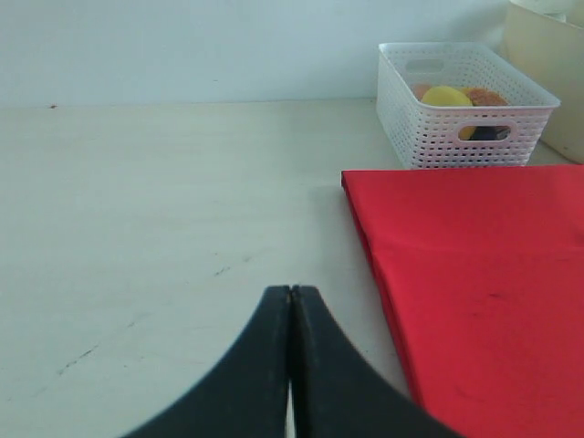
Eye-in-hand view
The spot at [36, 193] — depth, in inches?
It's about 18.4 inches away.
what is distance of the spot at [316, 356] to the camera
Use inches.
Around 3.2 inches.
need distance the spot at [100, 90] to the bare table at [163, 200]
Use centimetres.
Somewhere around 27.0 centimetres.
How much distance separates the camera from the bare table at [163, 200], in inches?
It's about 18.2 inches away.
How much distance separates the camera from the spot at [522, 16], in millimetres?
I'd say 572 millimetres.
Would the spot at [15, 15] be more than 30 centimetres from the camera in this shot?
yes
